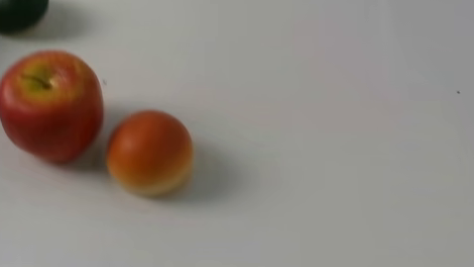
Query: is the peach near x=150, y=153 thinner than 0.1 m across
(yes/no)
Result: yes
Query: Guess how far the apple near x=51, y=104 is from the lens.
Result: 0.439 m
